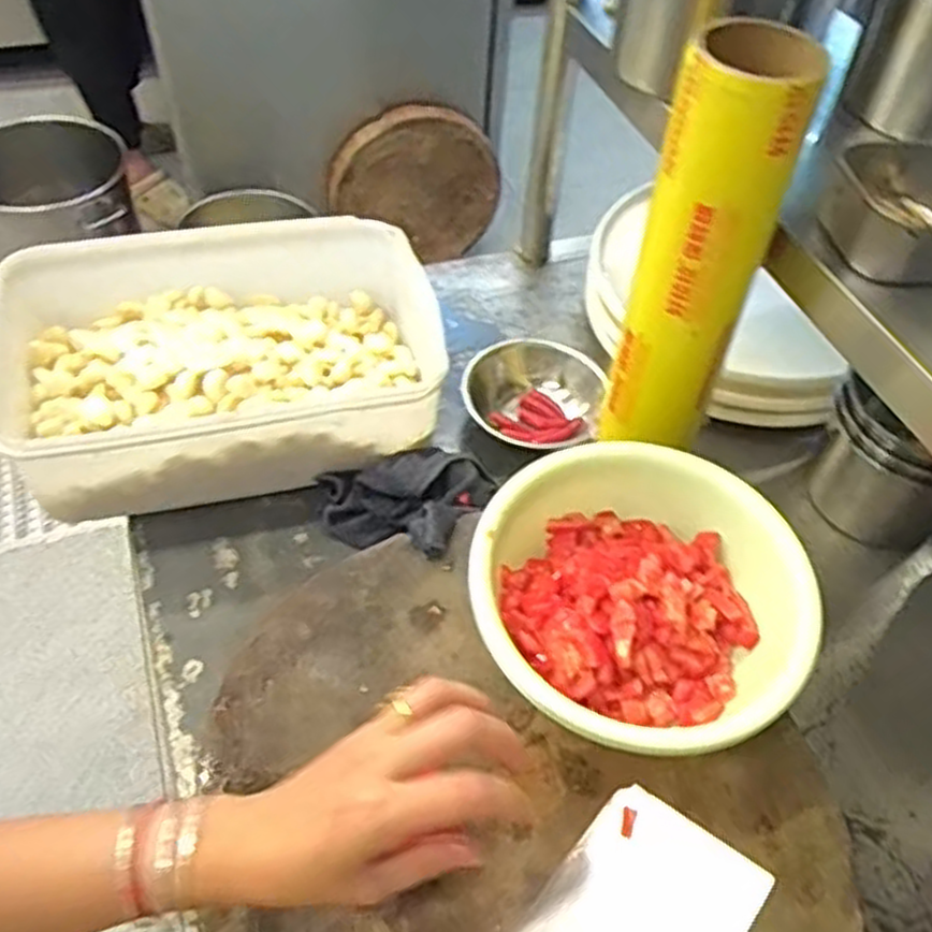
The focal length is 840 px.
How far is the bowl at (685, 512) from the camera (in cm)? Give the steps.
Opposite edges: (468, 598), (822, 598)
Real span ≈ 24.7 cm
Span in pixels = 822 − 468 = 354 px
Distance = focal length × real span / span in pixels = 840 × 24.7 / 354 = 58.6 cm
